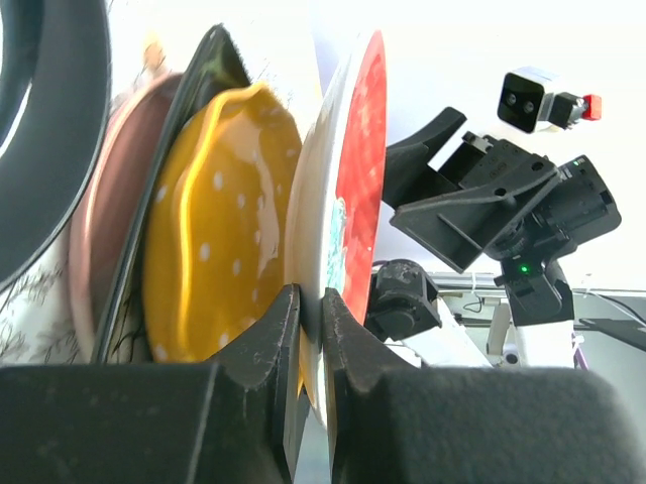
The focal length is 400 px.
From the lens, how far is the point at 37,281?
0.138 meters

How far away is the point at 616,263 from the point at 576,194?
52.4cm

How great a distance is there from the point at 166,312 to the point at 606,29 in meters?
0.604

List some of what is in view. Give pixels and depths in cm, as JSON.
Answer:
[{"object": "pink plate", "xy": [106, 212], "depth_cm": 15.6}, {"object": "yellow scalloped plate", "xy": [217, 237], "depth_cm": 18.7}, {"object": "black square plate", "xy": [197, 86], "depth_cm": 18.2}]

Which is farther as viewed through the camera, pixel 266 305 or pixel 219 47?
pixel 266 305

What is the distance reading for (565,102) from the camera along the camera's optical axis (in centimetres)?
28.5

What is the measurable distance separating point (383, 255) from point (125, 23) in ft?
2.189

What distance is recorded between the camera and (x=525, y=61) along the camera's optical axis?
519mm

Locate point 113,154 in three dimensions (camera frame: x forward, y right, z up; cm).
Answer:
(16.1, -8.3, 3.7)

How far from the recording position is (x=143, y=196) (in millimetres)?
141

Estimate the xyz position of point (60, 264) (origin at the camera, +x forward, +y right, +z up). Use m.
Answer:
(0.146, -0.095, -0.007)

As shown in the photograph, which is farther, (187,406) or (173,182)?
(173,182)

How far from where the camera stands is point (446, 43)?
0.521 m

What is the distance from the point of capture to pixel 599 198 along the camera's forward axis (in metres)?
0.330

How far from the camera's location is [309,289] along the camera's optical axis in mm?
141

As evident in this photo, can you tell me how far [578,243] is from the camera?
362 millimetres

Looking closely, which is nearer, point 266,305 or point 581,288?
point 266,305

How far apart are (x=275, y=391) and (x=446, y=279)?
0.783 meters
